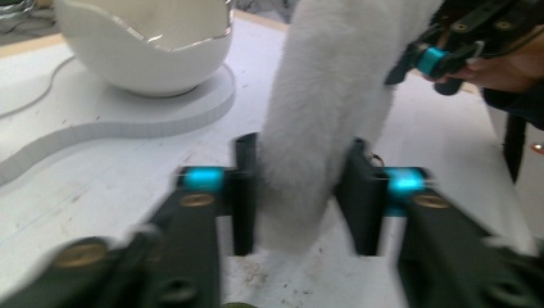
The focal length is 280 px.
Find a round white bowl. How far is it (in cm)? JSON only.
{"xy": [152, 45], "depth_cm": 19.3}
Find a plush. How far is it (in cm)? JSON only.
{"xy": [350, 35], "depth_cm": 8.9}
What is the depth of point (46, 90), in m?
0.232
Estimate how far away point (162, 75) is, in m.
0.214
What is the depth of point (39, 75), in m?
0.259
